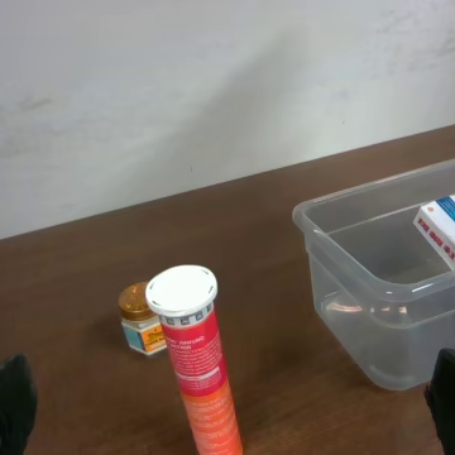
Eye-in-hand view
1. Where does the white cap @ (182, 288) sit laterally compared with the fingertips?
To line the gripper up with the white cap @ (182, 288), it needs to move 23 mm to the left.
2. how much further does the gripper need to advance to be level with the white cap @ (182, 288)
Projected onto the approach axis, the distance from the fingertips to the white cap @ (182, 288) comes to 83 mm.
3. In order to align with the small gold-lidded jar @ (140, 321), should the arm translate left or right?
With the gripper as reference, the small gold-lidded jar @ (140, 321) sits to the left.
4. Give me the depth of the small gold-lidded jar @ (140, 321).
The depth of the small gold-lidded jar @ (140, 321) is 332 mm.
